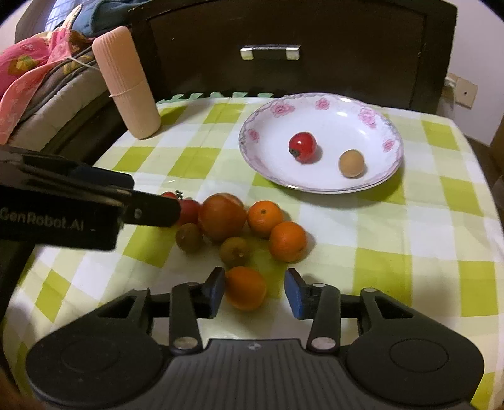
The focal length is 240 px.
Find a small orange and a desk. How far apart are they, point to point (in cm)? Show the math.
Small orange: at (245, 287), depth: about 13.3 cm
Desk: at (409, 220), depth: about 19.6 cm
Gap across the image: about 16.3 cm
Depth gap = 19.6 - 13.3 = 6.3 cm
Straight-line distance = sqrt(gap across the image^2 + depth gap^2) = sqrt(16.3^2 + 6.3^2) = 17.5 cm
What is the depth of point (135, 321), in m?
0.063
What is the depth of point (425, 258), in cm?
17.2
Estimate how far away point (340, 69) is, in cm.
28.5
